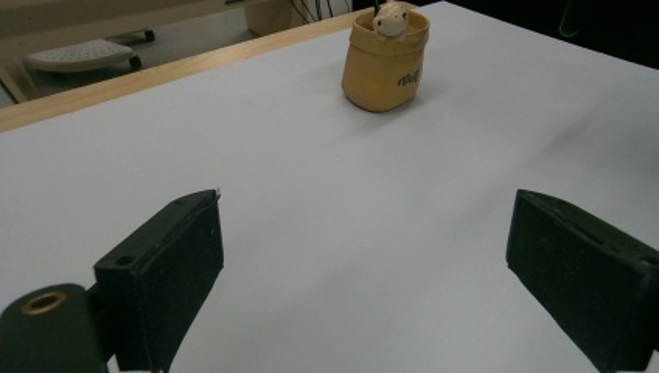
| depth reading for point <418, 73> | 34.4 centimeters |
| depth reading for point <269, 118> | 34.0 centimeters |
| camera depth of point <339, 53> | 44.9 centimeters |
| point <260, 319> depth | 19.6 centimeters |
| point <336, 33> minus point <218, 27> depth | -155.0 centimeters |
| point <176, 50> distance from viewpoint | 180.7 centimeters |
